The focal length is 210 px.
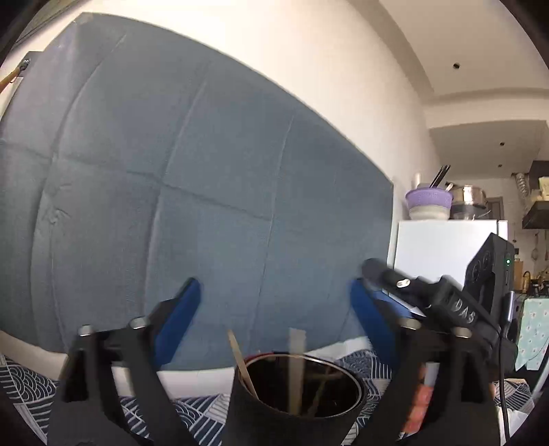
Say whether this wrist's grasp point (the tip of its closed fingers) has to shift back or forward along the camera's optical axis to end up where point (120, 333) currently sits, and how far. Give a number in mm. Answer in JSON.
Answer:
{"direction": "back", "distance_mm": 67}

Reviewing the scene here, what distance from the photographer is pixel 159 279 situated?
0.889 feet

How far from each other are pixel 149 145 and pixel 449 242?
953 millimetres

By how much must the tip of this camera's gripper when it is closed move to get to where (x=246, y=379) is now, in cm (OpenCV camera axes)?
(-2.0, 8.1, -0.5)

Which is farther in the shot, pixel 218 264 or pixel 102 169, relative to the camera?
pixel 218 264

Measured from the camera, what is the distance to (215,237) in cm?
32.7

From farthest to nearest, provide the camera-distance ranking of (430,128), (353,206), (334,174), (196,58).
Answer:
(430,128)
(353,206)
(334,174)
(196,58)

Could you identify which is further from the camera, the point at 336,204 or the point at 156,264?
the point at 336,204

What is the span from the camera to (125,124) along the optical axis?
23.2 centimetres

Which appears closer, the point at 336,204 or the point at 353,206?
the point at 336,204

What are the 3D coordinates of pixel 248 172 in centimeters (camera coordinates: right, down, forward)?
(-4.5, -9.1, 36.5)

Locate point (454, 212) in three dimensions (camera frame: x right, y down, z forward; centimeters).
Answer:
(78.3, -4.8, 66.8)

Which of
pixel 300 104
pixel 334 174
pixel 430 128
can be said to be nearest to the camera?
pixel 300 104

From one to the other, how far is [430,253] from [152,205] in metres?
0.902

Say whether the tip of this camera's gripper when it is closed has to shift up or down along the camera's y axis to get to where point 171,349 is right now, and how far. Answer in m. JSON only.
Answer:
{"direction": "down", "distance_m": 0.024}

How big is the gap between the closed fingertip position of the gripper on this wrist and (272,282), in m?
0.277

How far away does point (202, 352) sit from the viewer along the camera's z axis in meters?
0.307

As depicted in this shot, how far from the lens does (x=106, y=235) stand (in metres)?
0.224

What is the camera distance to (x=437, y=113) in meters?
1.468

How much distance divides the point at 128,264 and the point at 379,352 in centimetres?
30.4

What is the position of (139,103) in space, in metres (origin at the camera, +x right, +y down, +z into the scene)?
(-0.210, -0.188, 0.241)

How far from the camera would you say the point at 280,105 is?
411 millimetres

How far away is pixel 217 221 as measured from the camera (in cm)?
32.9

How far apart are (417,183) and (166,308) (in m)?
1.178

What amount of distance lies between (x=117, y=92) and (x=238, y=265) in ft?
1.181

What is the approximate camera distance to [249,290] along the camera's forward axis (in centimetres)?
36.5

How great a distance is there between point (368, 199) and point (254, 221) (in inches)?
17.15
